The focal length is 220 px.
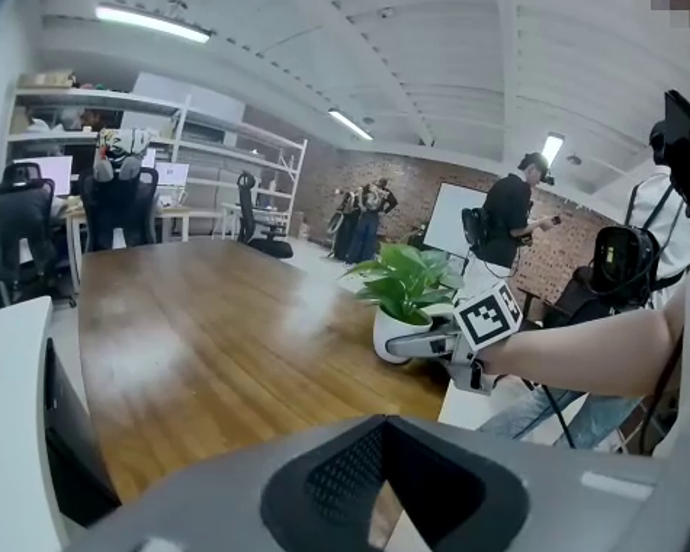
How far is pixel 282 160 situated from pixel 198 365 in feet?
14.80

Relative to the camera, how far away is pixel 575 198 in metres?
2.53

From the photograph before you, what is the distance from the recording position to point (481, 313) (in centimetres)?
23.6

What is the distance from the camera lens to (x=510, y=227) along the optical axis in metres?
1.21

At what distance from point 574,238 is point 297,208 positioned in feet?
20.39

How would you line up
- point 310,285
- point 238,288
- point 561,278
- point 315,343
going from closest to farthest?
point 315,343 → point 238,288 → point 310,285 → point 561,278

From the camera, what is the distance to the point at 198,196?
3.84m

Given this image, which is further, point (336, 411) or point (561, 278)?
point (561, 278)

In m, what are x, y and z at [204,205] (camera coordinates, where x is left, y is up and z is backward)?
(2.711, 1.395, -3.987)

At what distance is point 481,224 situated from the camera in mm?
1358

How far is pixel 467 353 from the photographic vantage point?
0.25 metres

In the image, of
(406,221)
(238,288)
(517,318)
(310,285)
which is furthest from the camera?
(406,221)

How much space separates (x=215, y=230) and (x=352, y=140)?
3.56 metres

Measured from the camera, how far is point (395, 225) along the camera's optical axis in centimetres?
452.0

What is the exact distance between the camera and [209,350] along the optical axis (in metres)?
0.29

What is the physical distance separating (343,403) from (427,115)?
13.730 ft

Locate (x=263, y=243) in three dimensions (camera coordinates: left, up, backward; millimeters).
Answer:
(851, 350, -2312)

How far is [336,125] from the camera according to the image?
4.64 meters

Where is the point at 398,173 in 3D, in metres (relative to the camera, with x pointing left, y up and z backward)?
(-1.063, 2.174, -4.401)

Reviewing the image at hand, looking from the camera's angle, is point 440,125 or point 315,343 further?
point 440,125

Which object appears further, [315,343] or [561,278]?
[561,278]

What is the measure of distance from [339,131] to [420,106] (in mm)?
2276

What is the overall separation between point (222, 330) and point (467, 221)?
1680mm
